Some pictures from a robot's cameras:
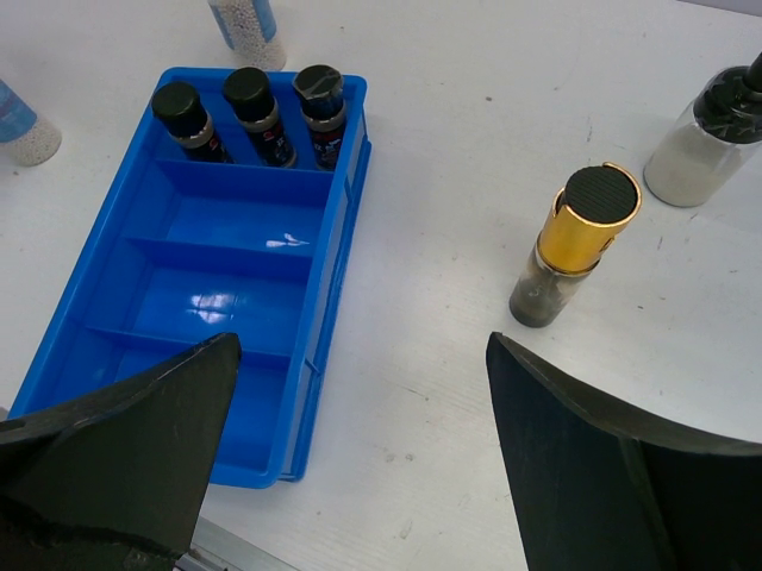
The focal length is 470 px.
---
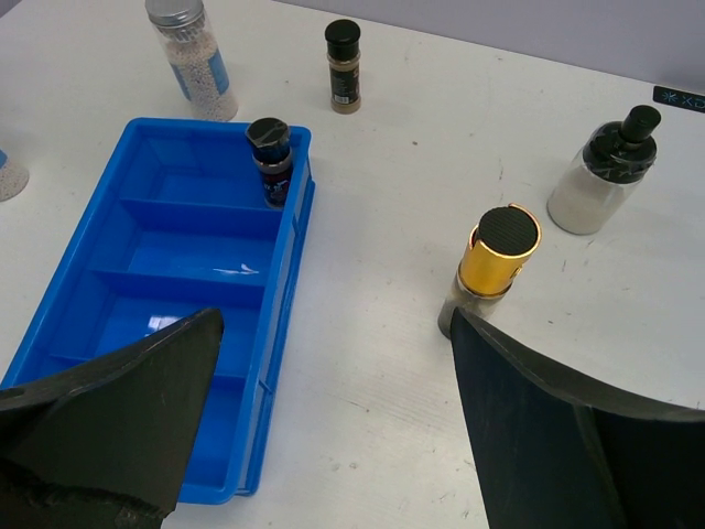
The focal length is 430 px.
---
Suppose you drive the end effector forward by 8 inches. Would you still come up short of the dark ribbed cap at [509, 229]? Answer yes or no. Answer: No
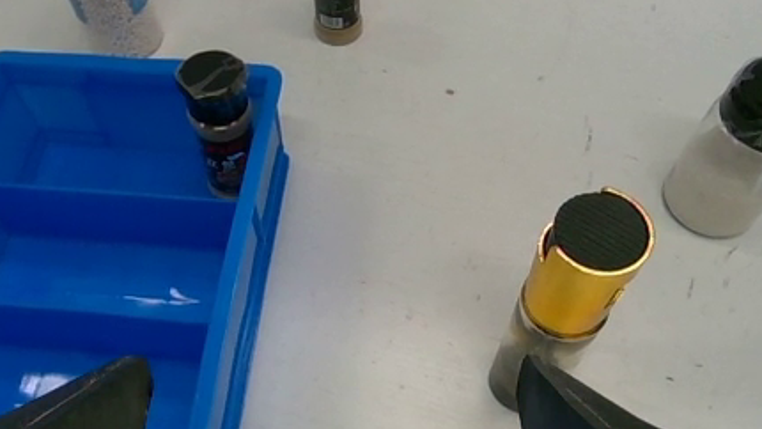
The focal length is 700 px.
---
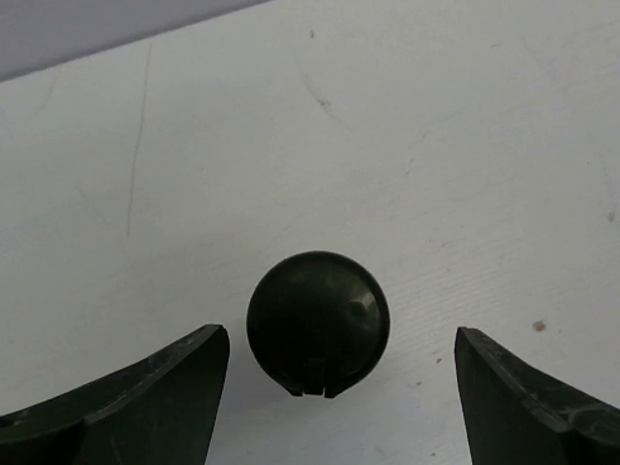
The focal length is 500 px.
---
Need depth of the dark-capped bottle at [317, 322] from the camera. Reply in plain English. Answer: In camera coordinates, the dark-capped bottle at [317, 322] has a depth of 5 inches.
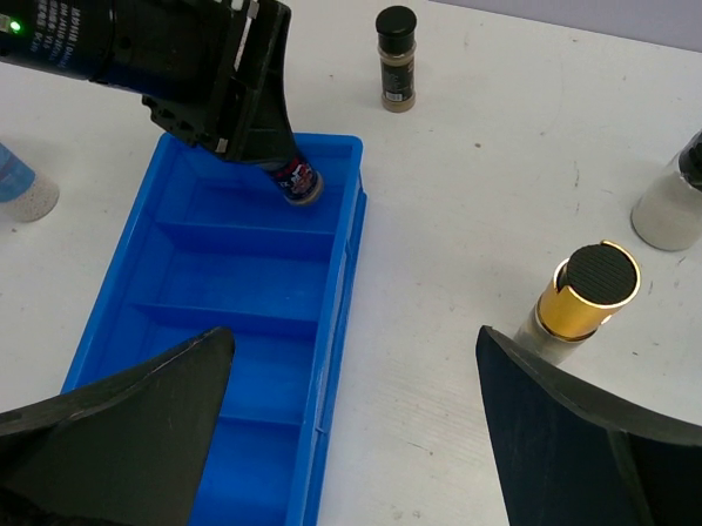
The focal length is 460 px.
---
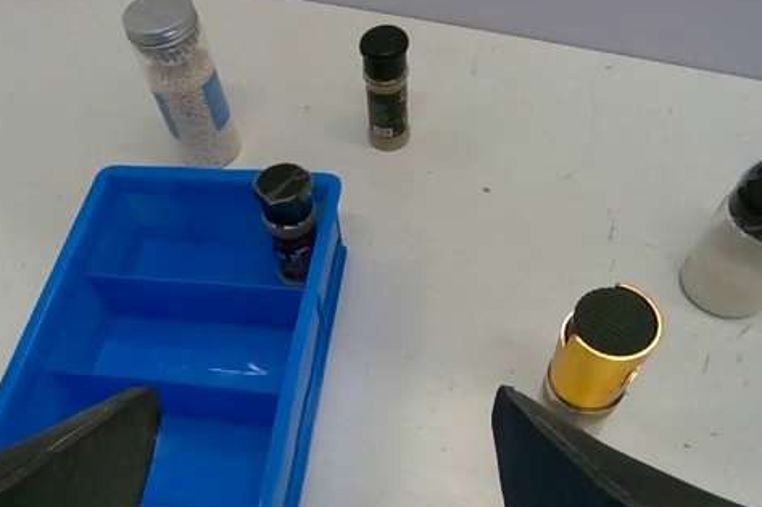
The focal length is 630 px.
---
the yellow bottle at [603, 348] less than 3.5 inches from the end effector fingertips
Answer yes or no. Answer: No
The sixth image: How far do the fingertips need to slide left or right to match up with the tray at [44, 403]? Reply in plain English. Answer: I need to move sideways to line up with the tray at [44, 403], and the move is 8 inches left.
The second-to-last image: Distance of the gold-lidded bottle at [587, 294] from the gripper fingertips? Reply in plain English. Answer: From the fingertips, the distance to the gold-lidded bottle at [587, 294] comes to 6 inches.
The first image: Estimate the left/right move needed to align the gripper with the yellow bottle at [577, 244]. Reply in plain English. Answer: The arm's lateral step to align the jaws with the yellow bottle at [577, 244] is 5 inches right.
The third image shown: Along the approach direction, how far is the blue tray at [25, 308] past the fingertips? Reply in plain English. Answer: Looking down the gripper's axis, the fingertips are behind the blue tray at [25, 308] by 6 inches.
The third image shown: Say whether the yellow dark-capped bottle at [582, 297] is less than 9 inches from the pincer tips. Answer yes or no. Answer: Yes
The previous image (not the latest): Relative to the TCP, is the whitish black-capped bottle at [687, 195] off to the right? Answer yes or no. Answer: Yes
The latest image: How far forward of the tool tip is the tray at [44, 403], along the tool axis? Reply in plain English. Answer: Counting only the direction the gripper points, the tray at [44, 403] is ahead of the jaw tips by 6 inches.
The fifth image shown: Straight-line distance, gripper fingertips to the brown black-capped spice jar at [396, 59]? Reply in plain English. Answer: From the fingertips, the distance to the brown black-capped spice jar at [396, 59] comes to 17 inches.
